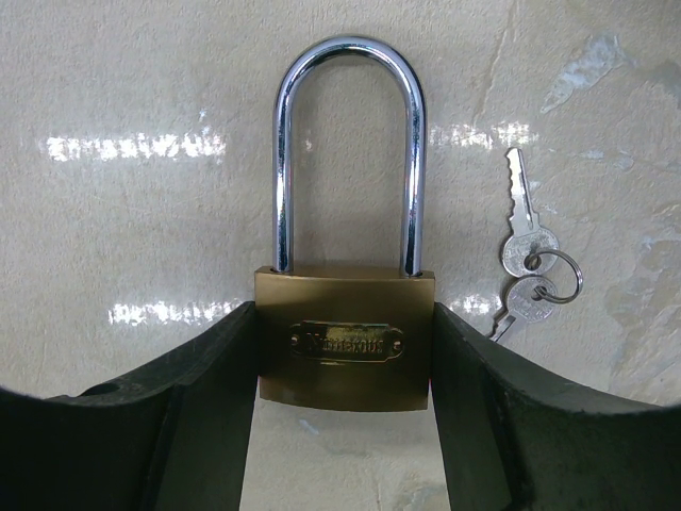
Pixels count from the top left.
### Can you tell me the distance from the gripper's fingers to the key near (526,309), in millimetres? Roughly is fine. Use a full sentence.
The distance separating the key near (526,309) from the fingertips is 65 millimetres.

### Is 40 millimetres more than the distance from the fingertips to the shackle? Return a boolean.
False

